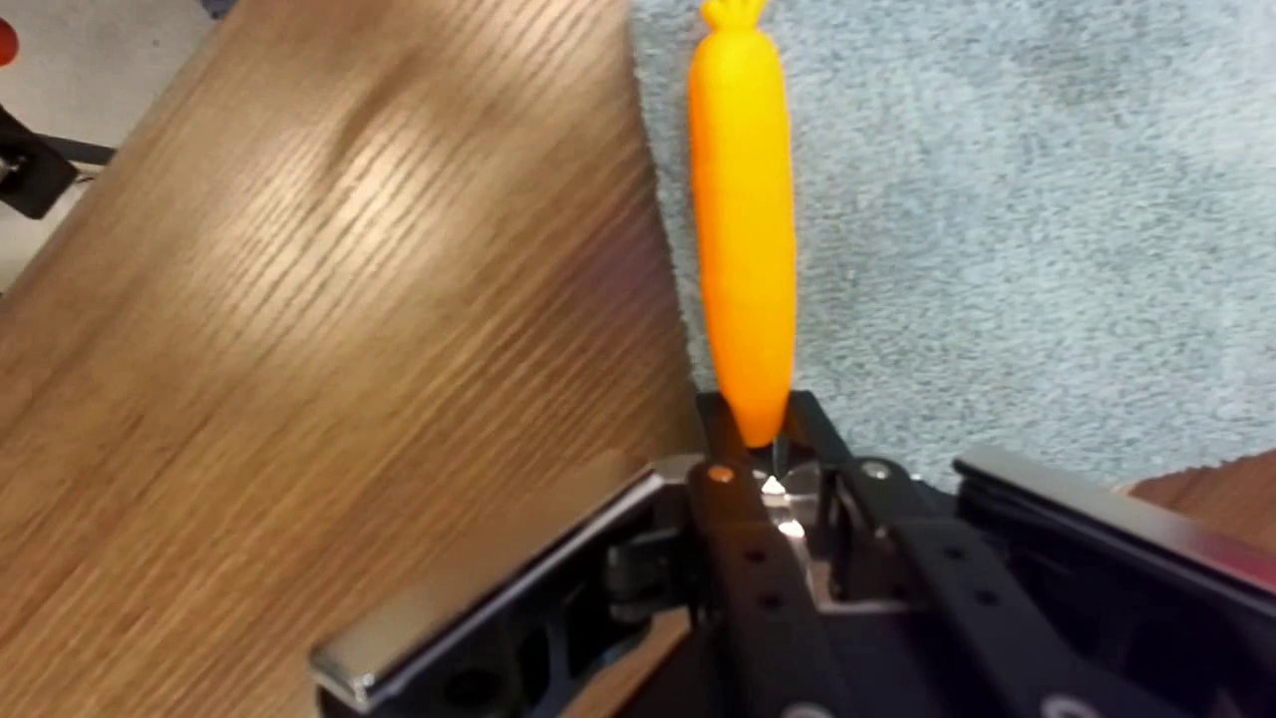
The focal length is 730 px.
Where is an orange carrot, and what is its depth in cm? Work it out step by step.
Location: (746, 228)
Endpoints: (696, 225), (794, 221)
Span in the image = sqrt((794 - 696)^2 + (225 - 221)^2) = 98 px
True span ≈ 2.1 cm
Distance = focal length * true span / span in the image = 730 * 2.1 / 98 = 15.6 cm
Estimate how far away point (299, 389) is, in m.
0.203
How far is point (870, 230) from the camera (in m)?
0.184
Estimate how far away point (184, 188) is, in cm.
19.0
